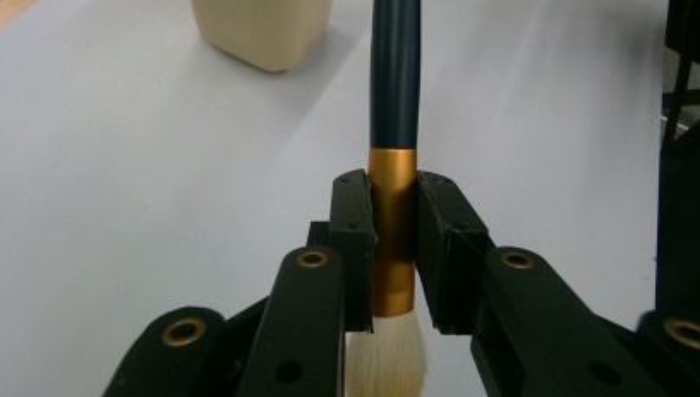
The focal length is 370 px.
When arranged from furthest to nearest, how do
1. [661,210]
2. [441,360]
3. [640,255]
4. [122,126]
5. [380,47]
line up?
[661,210] > [640,255] > [122,126] > [441,360] > [380,47]

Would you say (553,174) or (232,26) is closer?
(232,26)

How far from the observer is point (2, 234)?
21.0 cm

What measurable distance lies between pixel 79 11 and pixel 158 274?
215mm

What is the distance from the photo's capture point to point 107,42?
0.891ft

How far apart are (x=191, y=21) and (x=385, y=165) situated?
27.7 cm

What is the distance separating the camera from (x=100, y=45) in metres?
0.270

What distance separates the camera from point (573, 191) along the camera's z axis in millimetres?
287

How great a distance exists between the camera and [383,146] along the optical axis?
86 millimetres

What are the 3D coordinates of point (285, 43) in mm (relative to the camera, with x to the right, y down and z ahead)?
(-44, -105, 253)

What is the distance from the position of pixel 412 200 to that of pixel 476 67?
277 mm

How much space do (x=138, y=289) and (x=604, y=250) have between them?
0.314 metres

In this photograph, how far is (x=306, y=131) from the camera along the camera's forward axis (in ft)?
0.885

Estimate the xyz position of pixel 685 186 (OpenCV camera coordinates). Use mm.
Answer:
(281, -10, 307)

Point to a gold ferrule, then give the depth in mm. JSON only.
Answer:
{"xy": [393, 225], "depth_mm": 90}

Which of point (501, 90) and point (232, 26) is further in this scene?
point (501, 90)

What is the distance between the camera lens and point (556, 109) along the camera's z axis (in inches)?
12.53

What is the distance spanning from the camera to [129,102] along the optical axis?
0.256 meters
